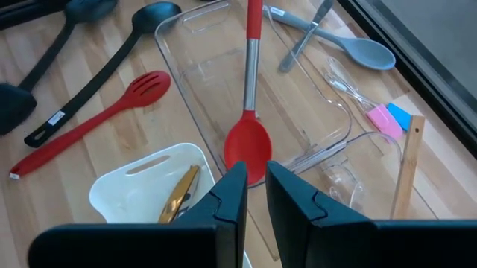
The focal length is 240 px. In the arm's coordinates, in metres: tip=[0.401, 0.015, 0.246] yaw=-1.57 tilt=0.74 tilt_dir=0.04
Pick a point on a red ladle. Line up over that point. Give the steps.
Red ladle: at (250, 112)
Going straight down, the gripper lands at: (250, 211)
Offset right in the picture ~ 0.000 m
Offset up in the picture ~ 0.143 m
Picture right, in the arm's axes = (cos(yaw), sin(yaw)) = (cos(-1.57), sin(-1.57)) = (0.001, -1.000)
Picture up, in the arm's axes = (-sin(yaw), cos(yaw)) = (1.000, 0.001)
Move = offset right * picture right + offset up * picture up = 0.000 * (0.001, -1.000) + 0.143 * (1.000, 0.001) = (0.143, 0.000) m
Goal = tip + move = (0.401, 0.015) + (0.143, 0.000) = (0.544, 0.015) m
Distance to move = sqrt(0.143**2 + 0.000**2) = 0.143 m
Lined up before the move (within 0.02 m)? 0.143 >= 0.02, so no
